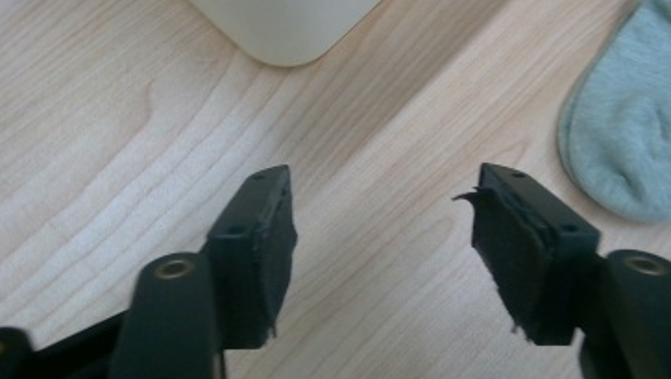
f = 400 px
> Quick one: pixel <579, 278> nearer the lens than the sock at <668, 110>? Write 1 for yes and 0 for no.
1
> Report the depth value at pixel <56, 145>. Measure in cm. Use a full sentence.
From the lens, pixel <56, 145> is about 17.2 cm away.
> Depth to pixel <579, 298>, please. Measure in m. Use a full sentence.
Looking through the camera, pixel <579, 298> is about 0.074 m away.
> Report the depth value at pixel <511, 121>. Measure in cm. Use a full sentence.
Pixel <511, 121> is at a depth of 17.4 cm.
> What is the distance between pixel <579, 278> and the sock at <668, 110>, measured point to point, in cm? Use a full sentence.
The distance of pixel <579, 278> from the sock at <668, 110> is about 13.6 cm.
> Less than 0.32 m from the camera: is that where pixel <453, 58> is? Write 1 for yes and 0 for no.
1
